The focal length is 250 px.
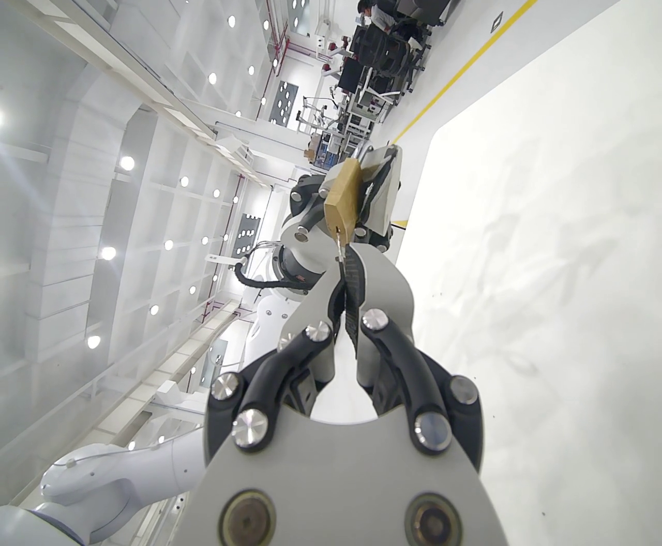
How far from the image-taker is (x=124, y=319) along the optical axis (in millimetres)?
4232

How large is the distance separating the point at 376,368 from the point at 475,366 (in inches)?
10.50

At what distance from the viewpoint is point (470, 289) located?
32.8 centimetres

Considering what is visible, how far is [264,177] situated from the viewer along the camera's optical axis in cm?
656.6

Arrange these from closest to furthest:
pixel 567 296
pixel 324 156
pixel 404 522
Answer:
pixel 404 522 → pixel 567 296 → pixel 324 156

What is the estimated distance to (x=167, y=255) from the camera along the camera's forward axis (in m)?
4.96

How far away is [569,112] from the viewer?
0.24m

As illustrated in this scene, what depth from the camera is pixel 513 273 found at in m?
0.27

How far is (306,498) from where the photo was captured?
47 mm

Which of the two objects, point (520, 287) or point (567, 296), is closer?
point (567, 296)

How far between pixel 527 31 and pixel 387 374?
2180 mm

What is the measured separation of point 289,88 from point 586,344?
24.787ft

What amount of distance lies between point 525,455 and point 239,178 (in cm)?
734.8

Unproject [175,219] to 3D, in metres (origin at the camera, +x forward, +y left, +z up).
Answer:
(4.959, 3.247, 0.775)

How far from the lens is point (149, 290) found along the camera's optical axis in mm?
4697

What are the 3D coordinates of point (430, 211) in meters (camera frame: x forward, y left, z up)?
(0.504, -0.197, 0.094)

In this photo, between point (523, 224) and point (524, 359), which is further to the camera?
point (523, 224)
